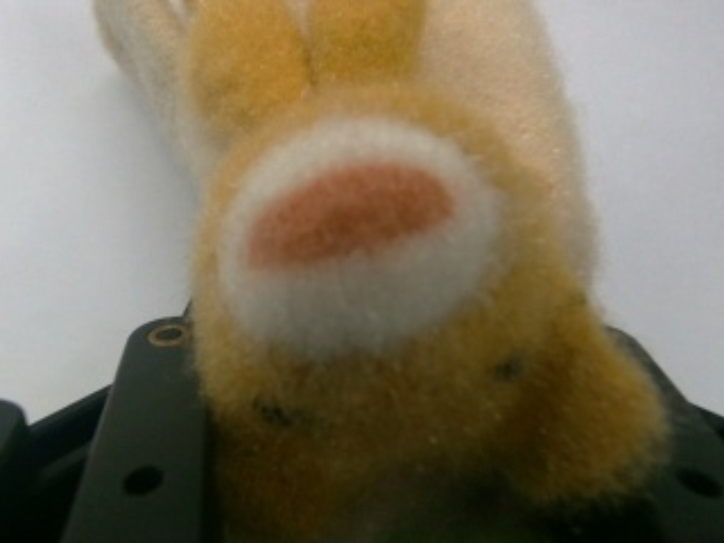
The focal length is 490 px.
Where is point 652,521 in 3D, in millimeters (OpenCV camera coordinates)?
(30, 26, 52)

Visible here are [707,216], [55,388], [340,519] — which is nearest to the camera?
[340,519]

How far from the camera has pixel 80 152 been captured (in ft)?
0.414

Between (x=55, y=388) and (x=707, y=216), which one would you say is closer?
(x=55, y=388)

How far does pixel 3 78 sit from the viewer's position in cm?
12.8

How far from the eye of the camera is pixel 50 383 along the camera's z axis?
11.5 centimetres

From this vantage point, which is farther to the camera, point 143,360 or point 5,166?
point 5,166

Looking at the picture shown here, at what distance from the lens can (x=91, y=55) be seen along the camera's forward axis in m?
0.132

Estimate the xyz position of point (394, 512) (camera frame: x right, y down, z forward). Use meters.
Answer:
(0.004, 0.033, 0.067)

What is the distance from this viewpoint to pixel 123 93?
0.131 m

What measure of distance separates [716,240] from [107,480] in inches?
6.05

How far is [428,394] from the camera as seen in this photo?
60 mm

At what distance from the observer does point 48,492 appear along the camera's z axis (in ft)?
0.209

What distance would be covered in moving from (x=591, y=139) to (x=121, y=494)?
0.141m

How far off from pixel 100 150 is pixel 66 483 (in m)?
0.092

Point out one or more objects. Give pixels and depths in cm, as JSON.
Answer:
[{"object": "plush toy", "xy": [388, 295], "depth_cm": 5.7}]

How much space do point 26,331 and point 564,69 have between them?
16.2cm

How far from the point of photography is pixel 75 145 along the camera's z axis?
4.98 inches
